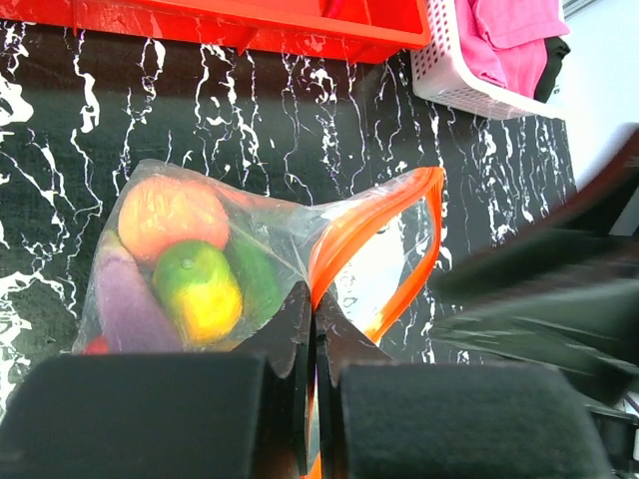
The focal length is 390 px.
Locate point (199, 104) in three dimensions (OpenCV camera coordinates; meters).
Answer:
(-0.118, -0.135, 0.376)

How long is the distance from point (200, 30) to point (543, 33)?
1.525ft

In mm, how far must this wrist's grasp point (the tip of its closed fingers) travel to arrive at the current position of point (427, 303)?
379

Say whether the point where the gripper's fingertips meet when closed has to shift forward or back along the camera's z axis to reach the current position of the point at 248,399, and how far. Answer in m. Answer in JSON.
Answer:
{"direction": "back", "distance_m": 0.117}

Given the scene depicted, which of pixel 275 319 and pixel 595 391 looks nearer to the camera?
pixel 275 319

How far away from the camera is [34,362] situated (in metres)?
0.282

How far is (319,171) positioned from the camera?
1.438 feet

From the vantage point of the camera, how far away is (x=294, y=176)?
16.52 inches

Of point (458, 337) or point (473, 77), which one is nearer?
point (458, 337)

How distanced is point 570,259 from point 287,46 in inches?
14.05

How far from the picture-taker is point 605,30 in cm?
75.4

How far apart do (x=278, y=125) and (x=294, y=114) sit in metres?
0.026

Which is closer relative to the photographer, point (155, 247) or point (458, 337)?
point (458, 337)

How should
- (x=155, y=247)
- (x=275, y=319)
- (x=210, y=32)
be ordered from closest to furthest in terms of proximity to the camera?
(x=275, y=319), (x=155, y=247), (x=210, y=32)

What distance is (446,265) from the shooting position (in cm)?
52.5

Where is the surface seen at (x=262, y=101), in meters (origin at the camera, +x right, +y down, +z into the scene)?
(-0.063, -0.151, 0.413)

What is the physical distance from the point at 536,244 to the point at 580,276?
33 millimetres

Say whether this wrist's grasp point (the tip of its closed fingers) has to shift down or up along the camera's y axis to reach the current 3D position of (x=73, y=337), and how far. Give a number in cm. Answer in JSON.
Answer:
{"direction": "down", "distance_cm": 5.3}

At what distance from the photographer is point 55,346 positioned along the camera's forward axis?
0.290 metres

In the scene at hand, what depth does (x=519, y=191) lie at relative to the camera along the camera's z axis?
0.645m

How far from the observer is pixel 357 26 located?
0.396 metres

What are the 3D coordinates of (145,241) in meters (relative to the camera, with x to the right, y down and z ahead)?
(-0.122, -0.001, 0.269)

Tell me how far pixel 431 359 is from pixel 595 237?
0.349 m

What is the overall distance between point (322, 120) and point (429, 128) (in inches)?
7.12

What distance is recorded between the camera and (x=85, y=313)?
0.300 meters

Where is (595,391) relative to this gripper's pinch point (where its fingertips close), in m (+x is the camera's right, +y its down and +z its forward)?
(0.116, 0.043, 0.011)

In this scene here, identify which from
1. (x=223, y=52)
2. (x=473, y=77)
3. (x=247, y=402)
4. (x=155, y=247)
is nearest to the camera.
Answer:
(x=247, y=402)
